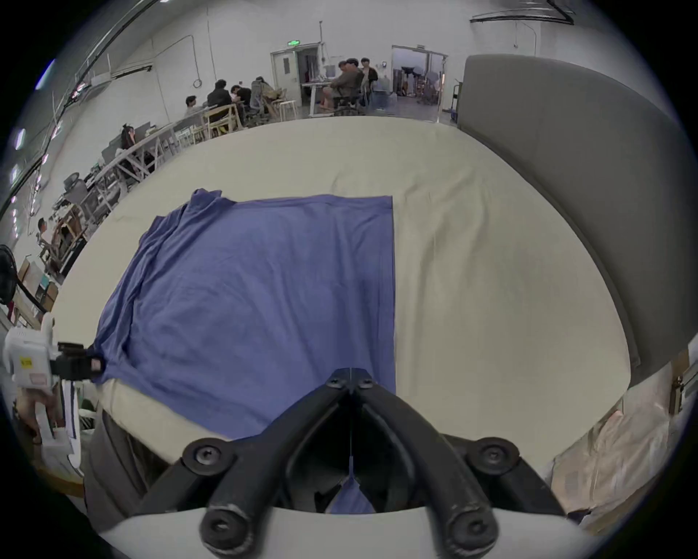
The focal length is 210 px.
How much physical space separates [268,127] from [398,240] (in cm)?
117.9

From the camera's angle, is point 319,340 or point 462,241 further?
point 462,241

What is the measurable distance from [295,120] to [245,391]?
136.2 cm

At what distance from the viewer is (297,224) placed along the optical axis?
314mm

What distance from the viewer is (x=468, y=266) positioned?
26.9 centimetres

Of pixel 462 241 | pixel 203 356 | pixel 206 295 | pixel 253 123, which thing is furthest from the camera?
pixel 253 123

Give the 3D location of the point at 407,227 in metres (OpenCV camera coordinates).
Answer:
(0.094, -0.084, 0.318)

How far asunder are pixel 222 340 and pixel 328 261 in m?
0.164

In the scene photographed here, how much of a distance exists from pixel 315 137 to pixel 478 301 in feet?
2.536

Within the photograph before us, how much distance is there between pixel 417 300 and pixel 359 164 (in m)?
0.398

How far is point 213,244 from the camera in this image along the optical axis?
0.293m

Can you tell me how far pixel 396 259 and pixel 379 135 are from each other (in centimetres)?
66.0

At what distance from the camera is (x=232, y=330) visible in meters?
0.210

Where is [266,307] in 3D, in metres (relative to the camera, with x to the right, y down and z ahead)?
(-0.096, 0.033, 0.227)

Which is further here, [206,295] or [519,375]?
[206,295]

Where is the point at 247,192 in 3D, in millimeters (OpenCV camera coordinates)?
(-232, -200, 411)

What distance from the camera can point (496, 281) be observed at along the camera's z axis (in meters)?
0.253

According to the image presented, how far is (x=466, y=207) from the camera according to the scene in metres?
0.361

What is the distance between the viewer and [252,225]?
1.038 ft

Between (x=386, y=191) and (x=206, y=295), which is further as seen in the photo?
(x=386, y=191)

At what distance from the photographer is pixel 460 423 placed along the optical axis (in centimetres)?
15.2

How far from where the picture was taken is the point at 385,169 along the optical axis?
0.455 metres

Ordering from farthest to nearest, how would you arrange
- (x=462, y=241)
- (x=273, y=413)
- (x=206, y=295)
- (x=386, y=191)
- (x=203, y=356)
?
1. (x=386, y=191)
2. (x=462, y=241)
3. (x=206, y=295)
4. (x=203, y=356)
5. (x=273, y=413)
